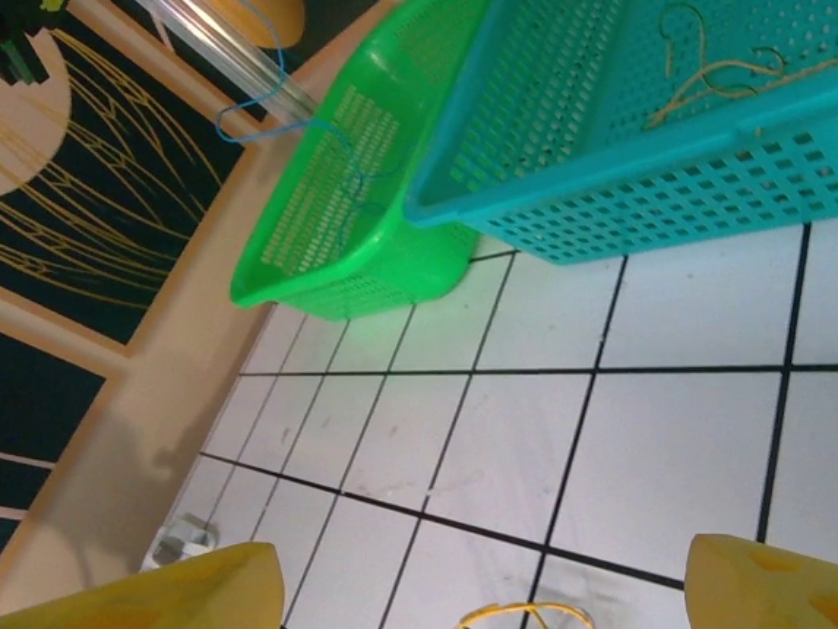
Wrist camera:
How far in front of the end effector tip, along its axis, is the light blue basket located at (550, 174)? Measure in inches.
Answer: 7.7
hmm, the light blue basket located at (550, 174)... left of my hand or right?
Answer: right
